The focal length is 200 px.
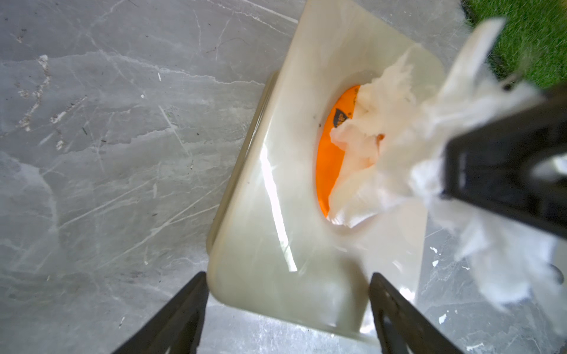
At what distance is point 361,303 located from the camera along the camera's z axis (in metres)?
0.100

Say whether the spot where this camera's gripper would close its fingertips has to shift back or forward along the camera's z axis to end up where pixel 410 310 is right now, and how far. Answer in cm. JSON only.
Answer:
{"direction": "back", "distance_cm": 2.8}

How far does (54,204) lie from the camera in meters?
0.146

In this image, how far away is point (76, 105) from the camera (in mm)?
161

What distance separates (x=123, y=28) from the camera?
0.181 meters

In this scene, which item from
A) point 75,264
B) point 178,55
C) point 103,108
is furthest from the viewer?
point 178,55

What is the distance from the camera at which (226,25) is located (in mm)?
209

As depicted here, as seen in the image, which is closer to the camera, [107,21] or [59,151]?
[59,151]

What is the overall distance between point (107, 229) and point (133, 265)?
3.3 cm

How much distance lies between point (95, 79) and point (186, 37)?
8.6 centimetres

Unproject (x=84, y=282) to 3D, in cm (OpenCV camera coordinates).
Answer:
(-14.6, 7.5, 14.3)

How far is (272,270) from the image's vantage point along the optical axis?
8.8cm

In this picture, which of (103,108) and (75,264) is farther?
(103,108)

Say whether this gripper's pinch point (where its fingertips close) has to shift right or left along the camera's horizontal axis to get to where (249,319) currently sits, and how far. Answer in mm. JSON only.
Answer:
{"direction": "left", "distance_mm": 30}

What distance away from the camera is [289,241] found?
0.300ft

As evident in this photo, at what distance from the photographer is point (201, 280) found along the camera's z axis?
0.091m

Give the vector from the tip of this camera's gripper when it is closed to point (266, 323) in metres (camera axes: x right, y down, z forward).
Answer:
(-0.016, 0.072, 0.074)

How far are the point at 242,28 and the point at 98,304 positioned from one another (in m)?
0.262

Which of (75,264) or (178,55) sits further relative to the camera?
(178,55)

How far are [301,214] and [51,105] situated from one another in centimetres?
21.4

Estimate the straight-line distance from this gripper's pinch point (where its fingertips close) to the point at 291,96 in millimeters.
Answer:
85

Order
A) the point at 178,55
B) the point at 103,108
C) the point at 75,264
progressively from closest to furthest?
the point at 75,264
the point at 103,108
the point at 178,55

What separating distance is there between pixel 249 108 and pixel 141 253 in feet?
0.491

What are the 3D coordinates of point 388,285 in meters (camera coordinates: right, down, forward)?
(0.042, 0.043, 0.080)

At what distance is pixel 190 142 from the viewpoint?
0.179 metres

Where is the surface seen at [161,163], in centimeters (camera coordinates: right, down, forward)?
(-10.6, -0.7, 17.0)

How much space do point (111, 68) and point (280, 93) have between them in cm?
17.6
